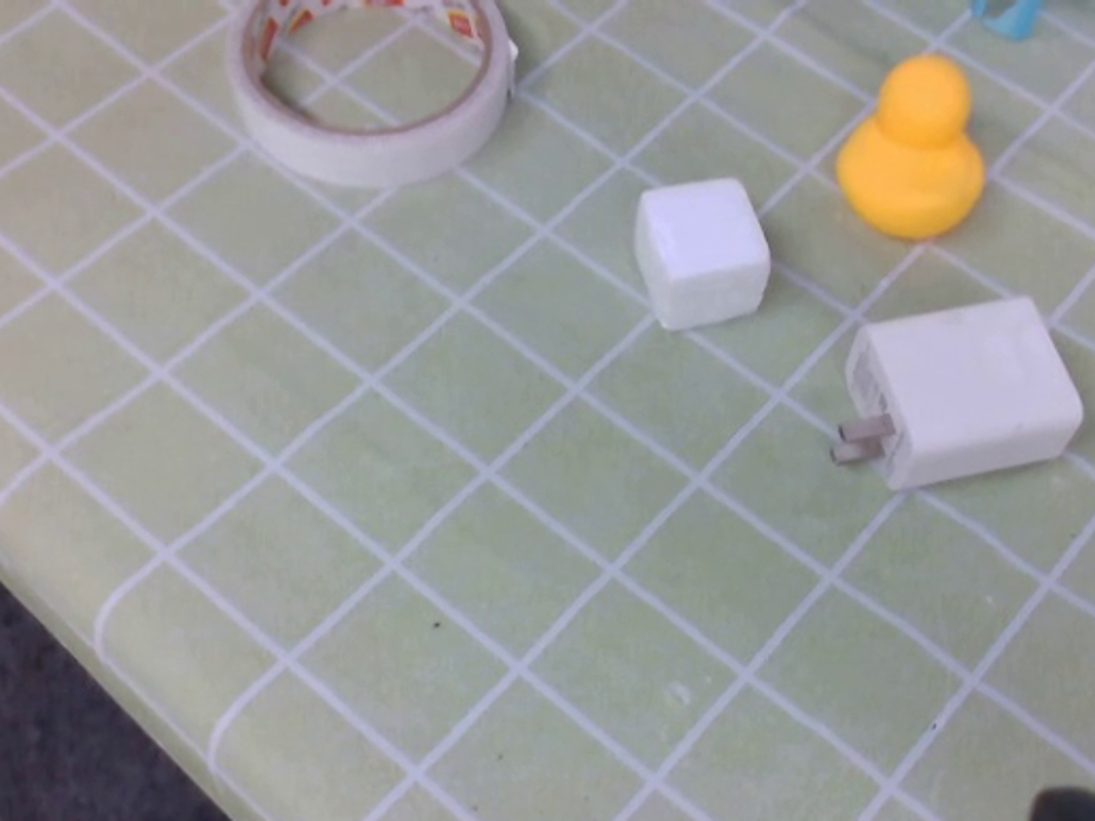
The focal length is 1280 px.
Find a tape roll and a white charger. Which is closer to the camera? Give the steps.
Tape roll: pixel (408, 153), depth ~ 42.3 cm
White charger: pixel (960, 391), depth ~ 37.0 cm
Compare the depths: 37.0 < 42.3
Closer to the camera: white charger
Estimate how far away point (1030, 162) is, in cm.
45.3
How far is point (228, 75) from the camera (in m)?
0.45
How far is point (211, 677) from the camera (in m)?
0.35
